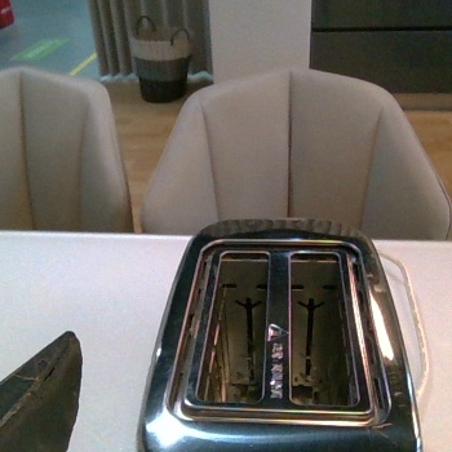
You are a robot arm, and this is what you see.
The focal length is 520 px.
**Question:** my fingertips and the shiny two-slot metal toaster at (x=283, y=441): how far apart in cm?
**Answer:** 17.8

